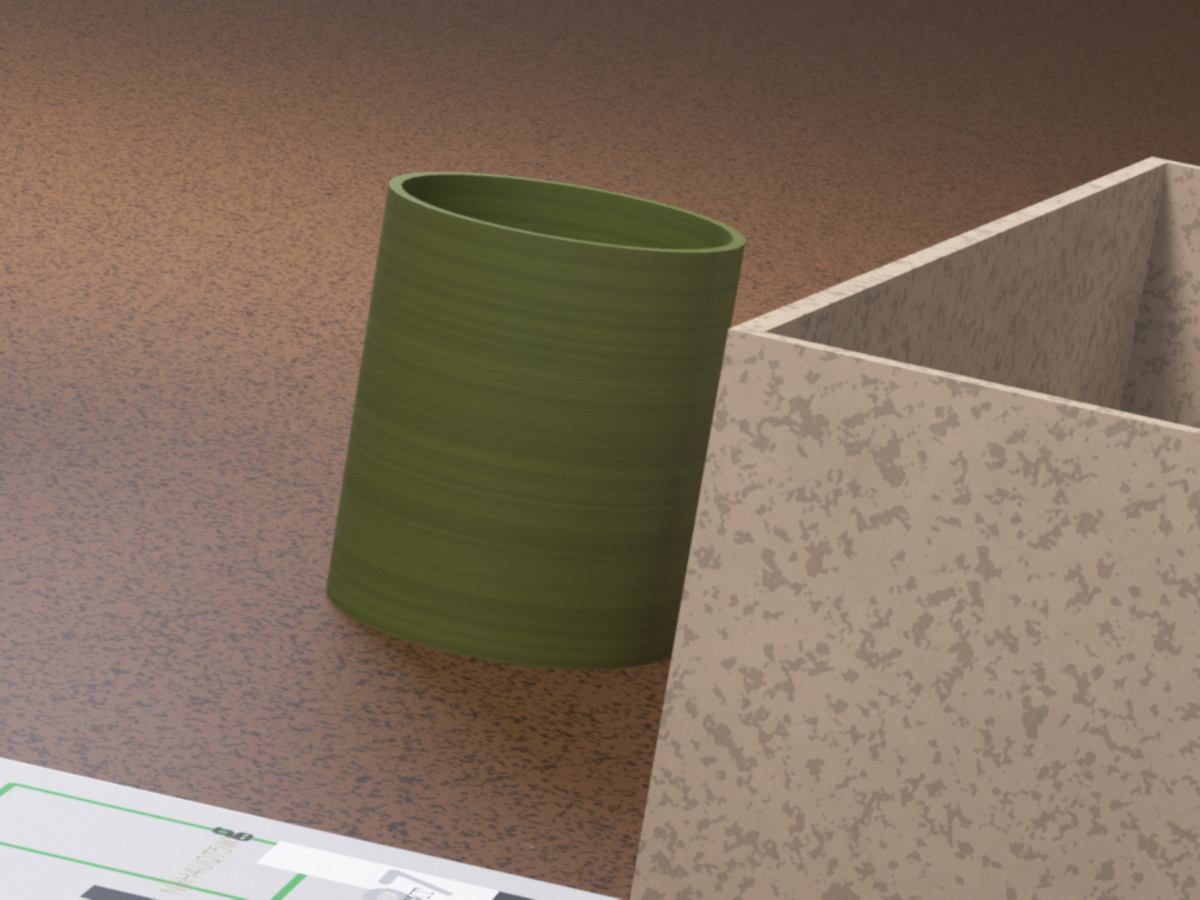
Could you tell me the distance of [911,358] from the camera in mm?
891

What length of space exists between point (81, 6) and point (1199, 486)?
1.333m

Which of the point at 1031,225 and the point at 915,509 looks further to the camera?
the point at 1031,225

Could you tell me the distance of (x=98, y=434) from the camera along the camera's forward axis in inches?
44.99

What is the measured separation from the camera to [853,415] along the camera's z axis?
767mm

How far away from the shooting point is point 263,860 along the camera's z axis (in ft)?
2.062

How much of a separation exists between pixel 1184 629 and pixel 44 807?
221 millimetres

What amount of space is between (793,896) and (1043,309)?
0.263m

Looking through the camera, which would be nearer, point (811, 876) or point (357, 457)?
point (811, 876)

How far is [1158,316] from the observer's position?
112.7 cm

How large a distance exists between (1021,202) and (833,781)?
112.8cm

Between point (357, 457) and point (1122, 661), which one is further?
point (357, 457)

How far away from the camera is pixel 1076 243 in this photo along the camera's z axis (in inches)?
40.54

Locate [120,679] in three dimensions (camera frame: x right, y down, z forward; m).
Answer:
(-0.104, 0.050, 0.917)

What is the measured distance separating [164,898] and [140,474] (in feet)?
1.665

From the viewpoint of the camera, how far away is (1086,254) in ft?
3.427

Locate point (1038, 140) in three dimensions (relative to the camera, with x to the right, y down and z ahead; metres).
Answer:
(0.219, -0.154, 2.114)

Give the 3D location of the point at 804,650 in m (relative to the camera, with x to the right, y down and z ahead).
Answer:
(0.037, 0.037, 0.776)

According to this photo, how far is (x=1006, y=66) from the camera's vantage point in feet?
7.966

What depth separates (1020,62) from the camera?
246.2 cm

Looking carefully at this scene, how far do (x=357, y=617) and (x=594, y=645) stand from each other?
0.057 metres
